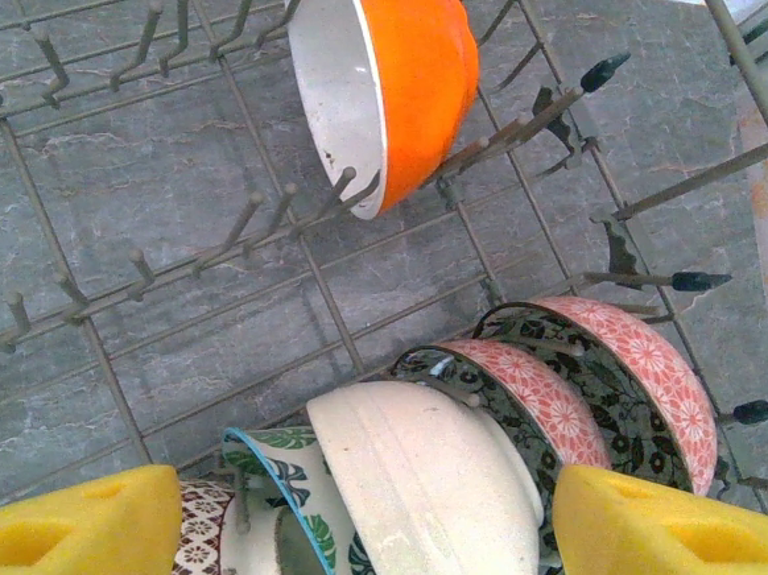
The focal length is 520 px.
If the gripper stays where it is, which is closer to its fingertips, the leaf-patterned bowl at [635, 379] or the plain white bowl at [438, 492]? plain white bowl
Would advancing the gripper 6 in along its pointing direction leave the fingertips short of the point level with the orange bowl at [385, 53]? no
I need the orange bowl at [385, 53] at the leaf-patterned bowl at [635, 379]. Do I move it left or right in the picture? right
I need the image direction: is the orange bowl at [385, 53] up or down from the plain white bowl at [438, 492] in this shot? up
